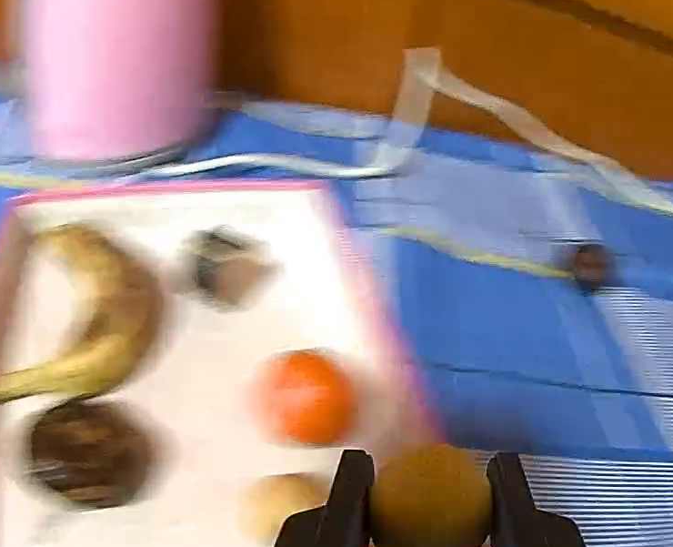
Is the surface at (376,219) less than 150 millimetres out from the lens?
no
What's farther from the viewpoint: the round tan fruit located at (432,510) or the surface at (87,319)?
the surface at (87,319)
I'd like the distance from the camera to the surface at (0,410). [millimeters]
approx. 208 millimetres
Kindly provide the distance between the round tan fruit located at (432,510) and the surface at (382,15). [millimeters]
approx. 490 millimetres
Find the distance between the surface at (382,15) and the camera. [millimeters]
approx. 491 millimetres
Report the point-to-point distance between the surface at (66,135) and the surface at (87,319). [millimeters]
approx. 174 millimetres
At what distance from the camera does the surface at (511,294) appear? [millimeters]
approx. 337 millimetres
